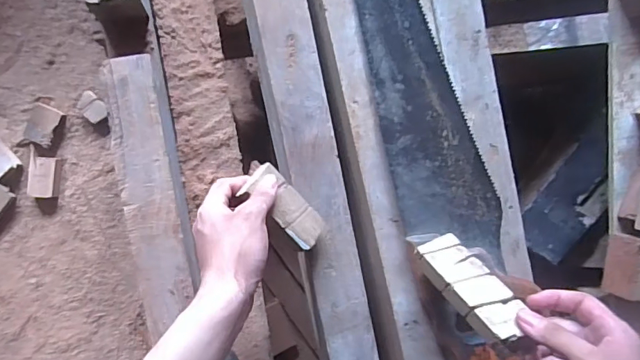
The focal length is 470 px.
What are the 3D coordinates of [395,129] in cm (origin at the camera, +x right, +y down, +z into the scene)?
(7.2, -4.9, 46.6)

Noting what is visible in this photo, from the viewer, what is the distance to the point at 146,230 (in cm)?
43.5

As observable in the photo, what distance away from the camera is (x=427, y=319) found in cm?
49.7

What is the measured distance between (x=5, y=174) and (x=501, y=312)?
80.7cm

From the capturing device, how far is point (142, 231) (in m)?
0.43

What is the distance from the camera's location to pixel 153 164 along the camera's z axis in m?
0.44

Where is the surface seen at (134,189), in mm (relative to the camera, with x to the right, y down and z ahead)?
(-178, 9, 433)

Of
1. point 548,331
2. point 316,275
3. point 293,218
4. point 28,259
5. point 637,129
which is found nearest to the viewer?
point 548,331

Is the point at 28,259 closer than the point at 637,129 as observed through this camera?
No

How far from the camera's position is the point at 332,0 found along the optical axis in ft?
1.51

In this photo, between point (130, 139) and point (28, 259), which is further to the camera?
point (28, 259)

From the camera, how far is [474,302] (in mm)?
391

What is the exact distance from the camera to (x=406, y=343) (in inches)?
19.38

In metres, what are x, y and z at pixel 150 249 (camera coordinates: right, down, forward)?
(-0.165, 0.068, 0.438)

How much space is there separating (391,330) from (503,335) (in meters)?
0.16

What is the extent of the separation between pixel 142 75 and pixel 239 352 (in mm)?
335

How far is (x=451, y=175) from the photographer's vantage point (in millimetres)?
483

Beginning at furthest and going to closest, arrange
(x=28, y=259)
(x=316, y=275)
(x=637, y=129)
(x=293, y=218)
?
(x=28, y=259), (x=637, y=129), (x=316, y=275), (x=293, y=218)

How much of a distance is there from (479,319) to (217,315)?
0.21 meters

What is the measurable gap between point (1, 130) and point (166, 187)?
0.55 m

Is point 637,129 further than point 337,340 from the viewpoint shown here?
Yes

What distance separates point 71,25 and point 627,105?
88.2 cm

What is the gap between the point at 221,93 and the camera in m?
0.54
